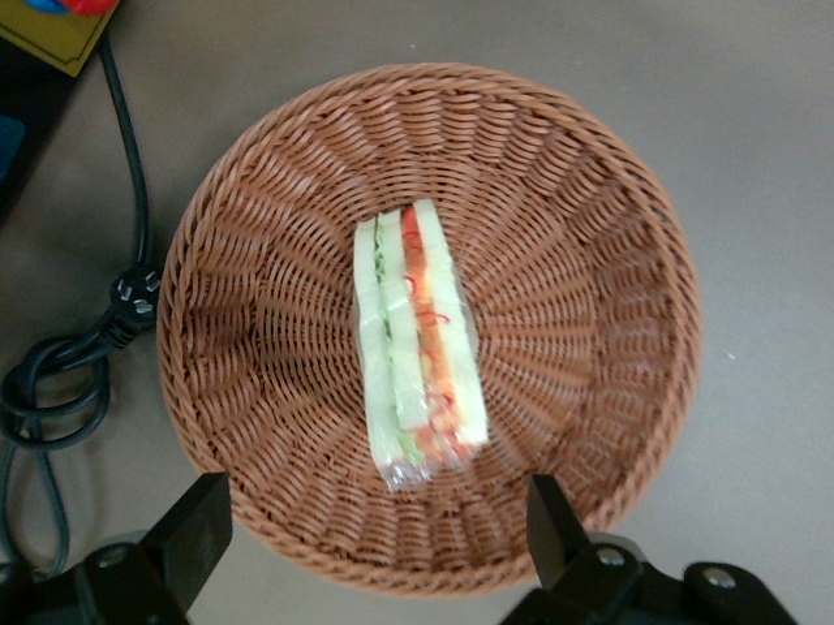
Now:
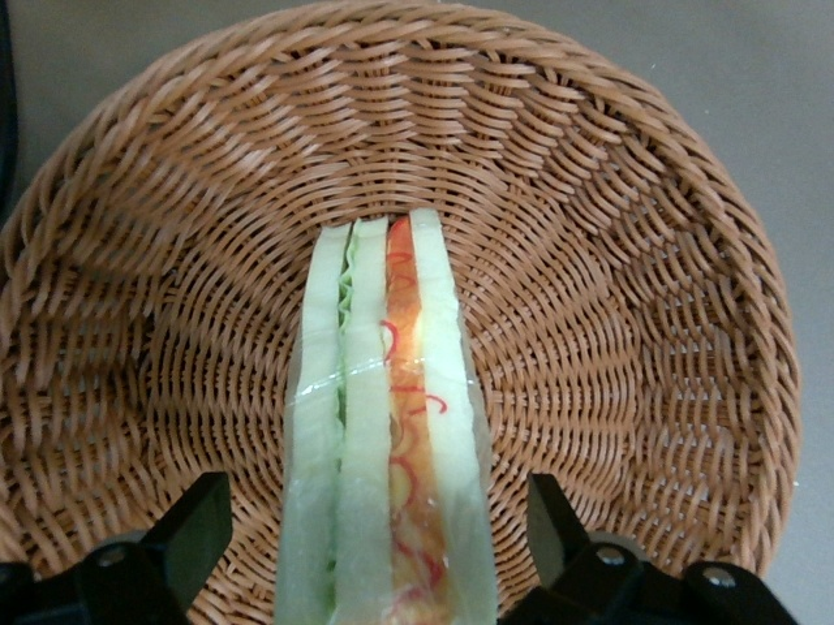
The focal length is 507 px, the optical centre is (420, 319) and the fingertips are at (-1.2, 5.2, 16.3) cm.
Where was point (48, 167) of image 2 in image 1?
[188, 213]
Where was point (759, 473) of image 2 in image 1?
[675, 345]
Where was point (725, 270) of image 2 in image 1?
[633, 208]
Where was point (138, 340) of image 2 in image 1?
[248, 317]
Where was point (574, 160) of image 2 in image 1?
[521, 148]
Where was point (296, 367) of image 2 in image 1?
[356, 312]
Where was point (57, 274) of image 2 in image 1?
[200, 279]
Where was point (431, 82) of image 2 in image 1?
[414, 114]
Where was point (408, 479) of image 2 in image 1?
[430, 360]
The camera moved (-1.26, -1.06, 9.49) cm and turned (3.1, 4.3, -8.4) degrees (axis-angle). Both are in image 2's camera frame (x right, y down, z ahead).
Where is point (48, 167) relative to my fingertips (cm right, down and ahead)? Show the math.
Match in image 1: (188, 213)
Lens distortion: small
Without the rotation = (188, 213) rotated by (-3.1, -4.3, 8.4) degrees = (160, 202)
Disparity in x = 160 - 48 = 112 px
Pixels from centre = 160 - 420 = -260 px
Depth = (focal length * move right - pixels from centre * move ahead) / disparity = (507 * (-1.26) - (-260) * 9.49) / 112 = (-638.82 - (-2467.4)) / 112 = 1828.58 / 112 = 16.3 cm
Right of the camera = (x - centre x) * depth / focal length = (48 - 420) * 16.3 / 507 = -12.0 cm
Down from the camera = (y - centre y) * depth / focal length = (167 - 319) * 16.3 / 507 = -4.9 cm
From the fingertips = (right, down, depth) - fingertips = (-12.0, -4.9, 16.3) - (-1.2, 5.2, 16.3) = (-10.8, -10.1, 0.0) cm
Between the fingers? no
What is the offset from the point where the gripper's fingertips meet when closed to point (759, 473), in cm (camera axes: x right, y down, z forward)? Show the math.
Match in image 1: (675, 345)
Lens distortion: small
Without the rotation = (675, 345) rotated by (-3.1, -4.3, 8.4) degrees = (622, 404)
Disparity in x = 622 - 759 = -137 px
Pixels from centre = 622 - 420 = 202 px
Depth = (focal length * move right - pixels from centre * move ahead) / disparity = (507 * (-1.26) - 202 * 9.49) / (-137) = (-638.82 - 1916.98) / (-137) = -2555.8 / (-137) = 18.7 cm
Right of the camera = (x - centre x) * depth / focal length = (759 - 420) * 18.7 / 507 = 12.5 cm
Down from the camera = (y - centre y) * depth / focal length = (473 - 319) * 18.7 / 507 = 5.7 cm
From the fingertips = (right, down, depth) - fingertips = (12.5, 5.7, 18.7) - (-1.2, 5.2, 16.3) = (13.7, 0.5, 2.4) cm
Between the fingers? no
